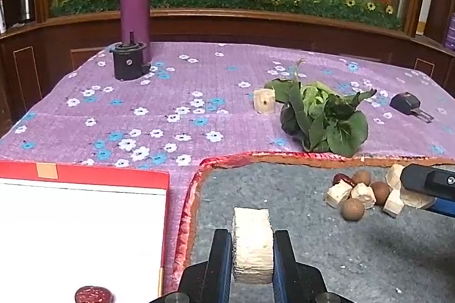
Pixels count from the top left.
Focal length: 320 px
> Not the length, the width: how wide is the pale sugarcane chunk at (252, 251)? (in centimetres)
1.4 centimetres
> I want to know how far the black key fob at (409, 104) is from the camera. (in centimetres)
53.4 centimetres
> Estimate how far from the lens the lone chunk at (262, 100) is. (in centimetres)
47.5 centimetres
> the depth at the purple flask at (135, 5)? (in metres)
0.556 metres
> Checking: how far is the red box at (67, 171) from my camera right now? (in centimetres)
29.4 centimetres
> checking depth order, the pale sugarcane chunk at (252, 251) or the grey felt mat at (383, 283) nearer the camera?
the pale sugarcane chunk
